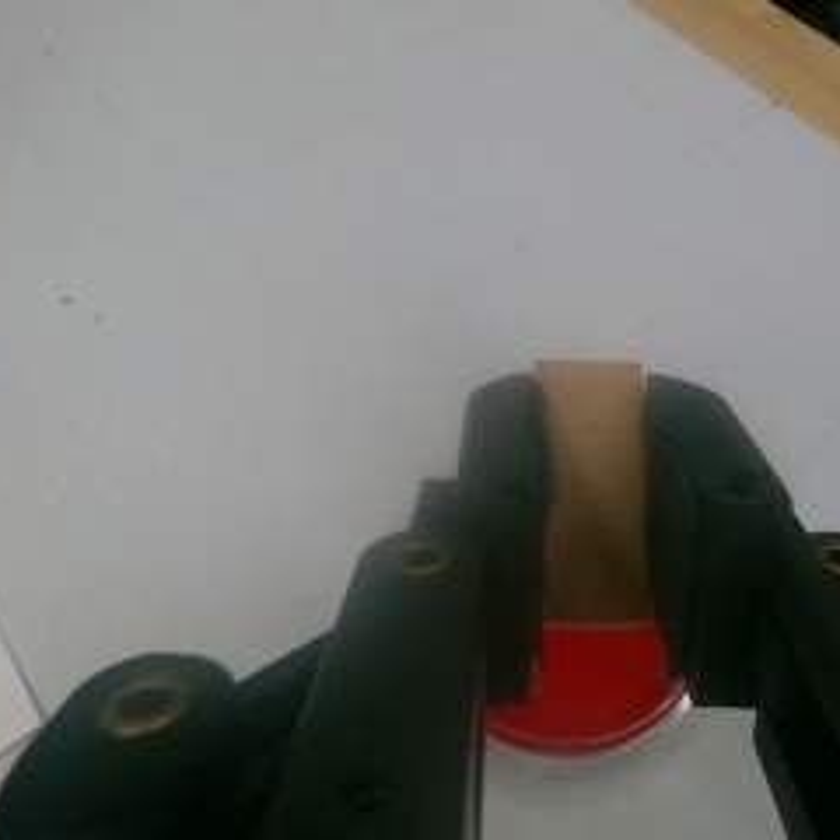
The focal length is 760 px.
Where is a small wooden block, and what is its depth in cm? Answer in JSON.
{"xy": [596, 593], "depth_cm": 9.6}
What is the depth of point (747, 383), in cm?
25.1
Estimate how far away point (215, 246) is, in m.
0.257
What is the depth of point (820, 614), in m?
0.065
